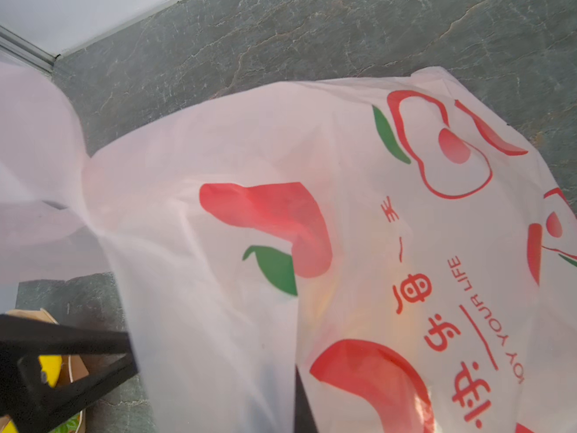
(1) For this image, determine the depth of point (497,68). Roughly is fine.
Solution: ~28 centimeters
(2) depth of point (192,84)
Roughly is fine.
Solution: ~44 centimeters
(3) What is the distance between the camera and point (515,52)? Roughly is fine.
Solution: ~28 centimeters
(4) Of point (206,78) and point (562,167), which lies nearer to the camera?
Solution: point (562,167)
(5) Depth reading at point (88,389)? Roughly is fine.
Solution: ~16 centimeters
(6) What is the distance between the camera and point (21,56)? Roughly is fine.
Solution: ~61 centimeters
